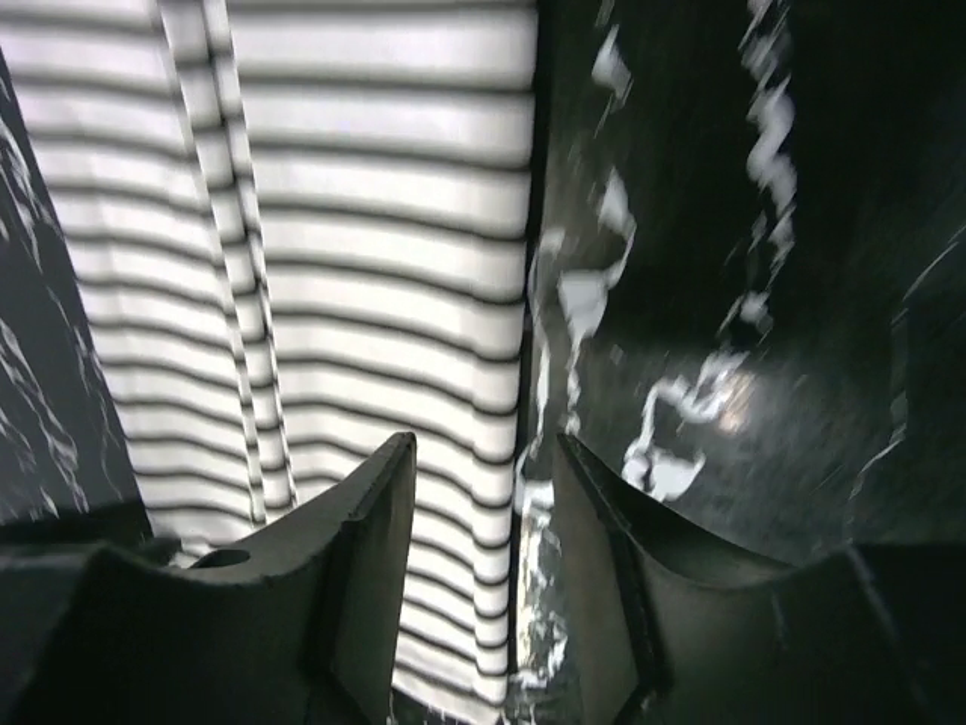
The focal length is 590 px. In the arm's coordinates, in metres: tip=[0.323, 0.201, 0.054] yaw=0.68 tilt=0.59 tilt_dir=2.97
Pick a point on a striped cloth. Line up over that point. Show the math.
Striped cloth: pixel (290, 182)
Spot straight below the gripper: (542, 373)
Error right in the image ≈ -0.088 m
Error up in the image ≈ 0.055 m
Image right, in the arm's axes = (cos(yaw), sin(yaw)) = (cos(0.68), sin(0.68)) = (0.778, 0.629)
Image up, in the arm's axes = (-sin(yaw), cos(yaw)) = (-0.629, 0.778)
Move = error right * image right + error up * image up = -0.088 * (0.778, 0.629) + 0.055 * (-0.629, 0.778) = (-0.103, -0.013) m
Goal = tip + move = (0.323, 0.201) + (-0.103, -0.013) = (0.220, 0.188) m
Length of the move = sqrt((-0.103)^2 + (-0.013)^2) = 0.104 m
Lined up before moving (within 0.02 m)? 0.104 >= 0.02, so no
